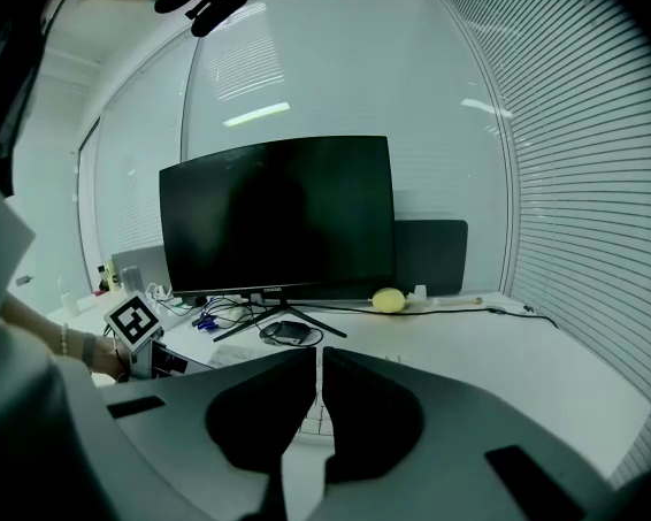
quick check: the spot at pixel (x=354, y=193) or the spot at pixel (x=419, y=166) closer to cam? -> The spot at pixel (x=354, y=193).
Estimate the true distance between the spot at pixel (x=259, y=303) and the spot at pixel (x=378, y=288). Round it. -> Approx. 40 centimeters.
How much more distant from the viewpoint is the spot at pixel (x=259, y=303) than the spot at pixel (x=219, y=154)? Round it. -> Approx. 22 centimeters.
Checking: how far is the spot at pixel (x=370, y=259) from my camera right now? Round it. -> Approx. 41 centimeters.
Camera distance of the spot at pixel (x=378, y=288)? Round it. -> Approx. 51 centimeters.
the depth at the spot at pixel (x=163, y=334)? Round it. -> Approx. 38 centimeters.
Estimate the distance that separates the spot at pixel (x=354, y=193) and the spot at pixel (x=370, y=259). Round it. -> Approx. 16 centimeters.
